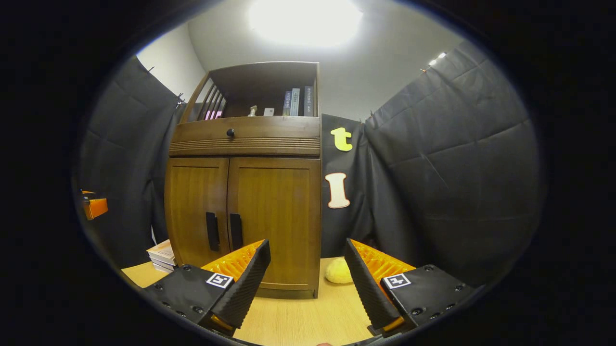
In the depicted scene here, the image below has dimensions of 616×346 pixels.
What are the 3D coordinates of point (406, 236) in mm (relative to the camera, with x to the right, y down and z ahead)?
(592, 415, 737)

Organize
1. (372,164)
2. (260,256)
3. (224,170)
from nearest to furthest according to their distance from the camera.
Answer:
(260,256), (224,170), (372,164)

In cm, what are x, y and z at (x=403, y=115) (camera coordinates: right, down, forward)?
(57.6, -42.7, 74.8)

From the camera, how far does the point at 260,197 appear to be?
41.8 centimetres

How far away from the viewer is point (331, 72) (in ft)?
4.65

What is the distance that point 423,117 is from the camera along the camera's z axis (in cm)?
58.5

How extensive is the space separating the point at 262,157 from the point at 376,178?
903 millimetres

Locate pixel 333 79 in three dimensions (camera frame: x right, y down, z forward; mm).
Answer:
(289, -1287, 1445)

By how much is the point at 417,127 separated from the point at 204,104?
1.15 metres

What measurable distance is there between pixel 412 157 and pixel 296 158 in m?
0.65

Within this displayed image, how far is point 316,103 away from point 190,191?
0.56 m

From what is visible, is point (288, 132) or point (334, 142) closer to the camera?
point (288, 132)

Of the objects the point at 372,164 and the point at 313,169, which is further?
the point at 372,164

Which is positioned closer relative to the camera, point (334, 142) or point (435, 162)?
point (435, 162)

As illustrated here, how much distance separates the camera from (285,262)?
41.1cm

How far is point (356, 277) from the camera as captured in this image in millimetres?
94

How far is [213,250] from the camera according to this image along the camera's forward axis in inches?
14.18

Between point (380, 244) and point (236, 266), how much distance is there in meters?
1.05

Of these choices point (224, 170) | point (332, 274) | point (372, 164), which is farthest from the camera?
point (372, 164)

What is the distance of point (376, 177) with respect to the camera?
1.07 m

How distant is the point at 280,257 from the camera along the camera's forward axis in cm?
41.0

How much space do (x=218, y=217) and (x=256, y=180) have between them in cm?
18.1

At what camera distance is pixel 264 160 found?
1.398ft
